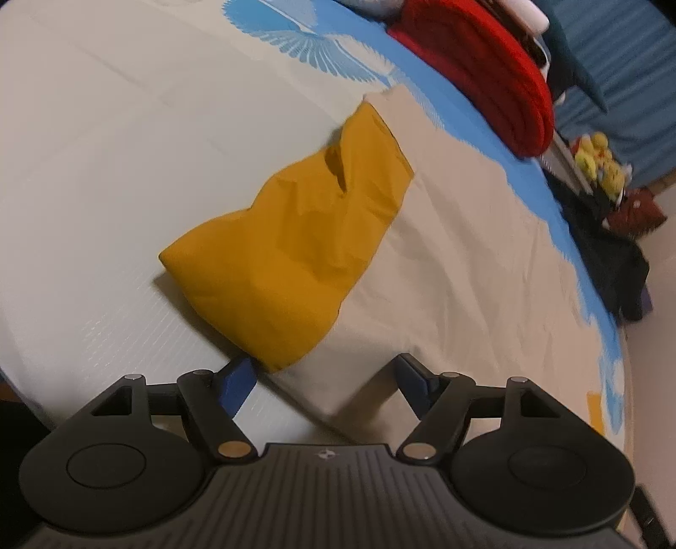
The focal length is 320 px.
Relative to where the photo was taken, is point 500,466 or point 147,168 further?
point 147,168

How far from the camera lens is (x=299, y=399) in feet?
0.49

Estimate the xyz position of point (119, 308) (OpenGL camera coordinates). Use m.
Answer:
(-0.106, -0.014, -0.130)

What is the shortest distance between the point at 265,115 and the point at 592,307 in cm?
97.1

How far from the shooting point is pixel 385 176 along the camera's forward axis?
0.713 ft

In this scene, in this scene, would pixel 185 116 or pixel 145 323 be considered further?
pixel 185 116

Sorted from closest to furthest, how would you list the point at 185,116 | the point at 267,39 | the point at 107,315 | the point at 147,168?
the point at 107,315
the point at 147,168
the point at 185,116
the point at 267,39

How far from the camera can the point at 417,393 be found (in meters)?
0.12

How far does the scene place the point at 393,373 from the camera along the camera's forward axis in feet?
0.53

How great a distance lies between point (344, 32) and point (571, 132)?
1826 mm

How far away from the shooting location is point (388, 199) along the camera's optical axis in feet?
0.69

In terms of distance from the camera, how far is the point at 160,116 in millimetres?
186

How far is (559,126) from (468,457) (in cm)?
220.8

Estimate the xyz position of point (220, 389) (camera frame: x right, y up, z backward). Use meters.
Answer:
(-0.037, -0.037, -0.096)

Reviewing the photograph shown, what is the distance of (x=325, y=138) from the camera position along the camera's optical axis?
27.6 centimetres

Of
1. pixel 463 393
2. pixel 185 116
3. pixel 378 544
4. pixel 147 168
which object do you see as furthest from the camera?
pixel 185 116

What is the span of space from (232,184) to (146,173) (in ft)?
0.20

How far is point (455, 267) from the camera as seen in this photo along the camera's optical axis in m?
0.22

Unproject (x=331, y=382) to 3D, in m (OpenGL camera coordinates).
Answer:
(0.000, -0.052, -0.153)

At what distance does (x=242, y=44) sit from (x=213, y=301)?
32.5 centimetres

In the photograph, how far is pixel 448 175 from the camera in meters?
0.27

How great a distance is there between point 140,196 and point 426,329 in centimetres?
19.4

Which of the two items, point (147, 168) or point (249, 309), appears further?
point (147, 168)
